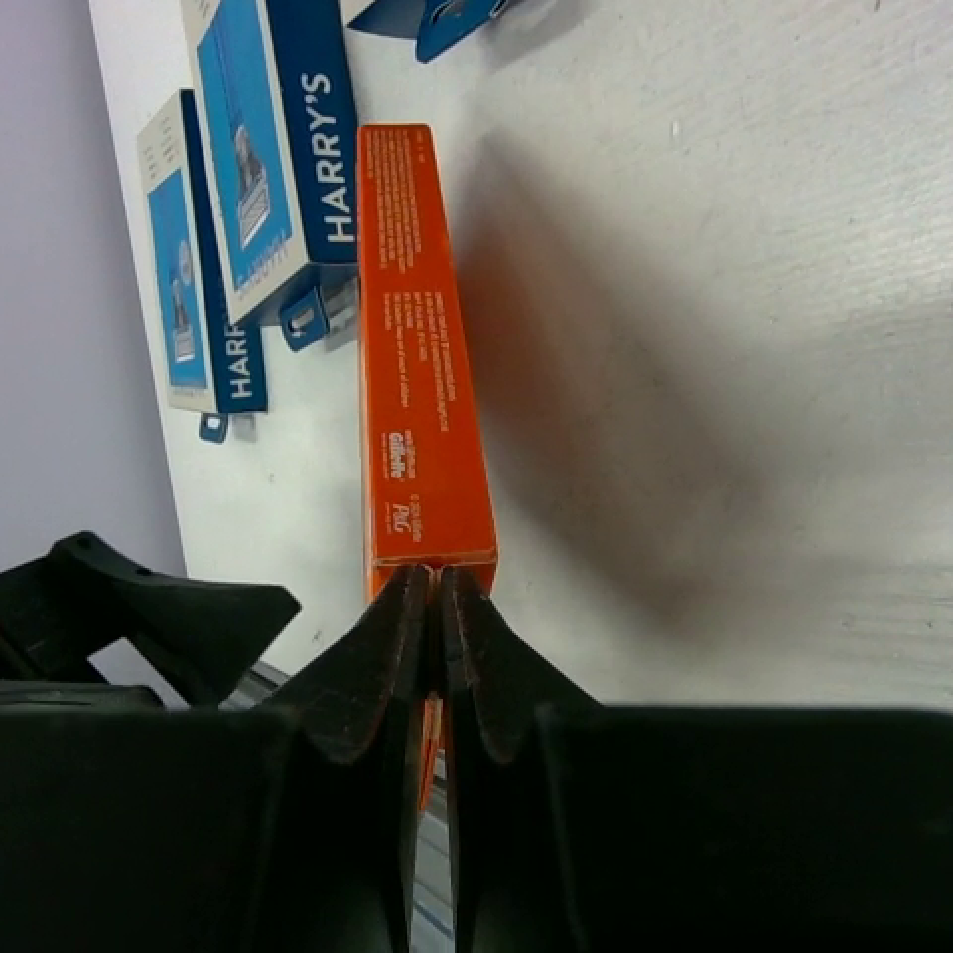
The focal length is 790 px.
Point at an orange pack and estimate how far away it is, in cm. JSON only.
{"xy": [429, 511], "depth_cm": 15.6}
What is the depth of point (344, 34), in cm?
34.3
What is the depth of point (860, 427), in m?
0.18
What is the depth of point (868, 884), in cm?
2.9
